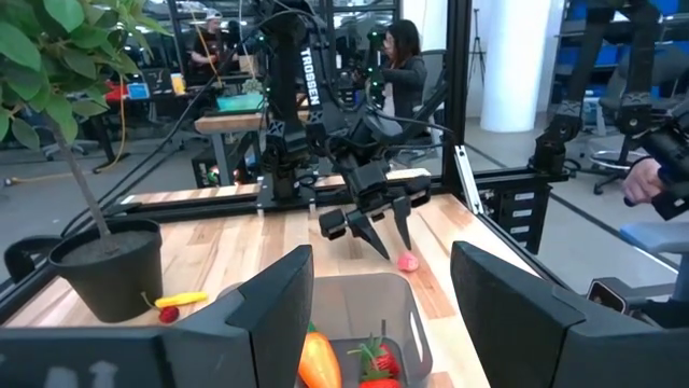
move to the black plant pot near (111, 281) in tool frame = 299 mm left / 184 mm down / 262 mm forward.
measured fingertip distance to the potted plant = 376 mm.
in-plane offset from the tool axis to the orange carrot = 39 mm left / 209 mm down.
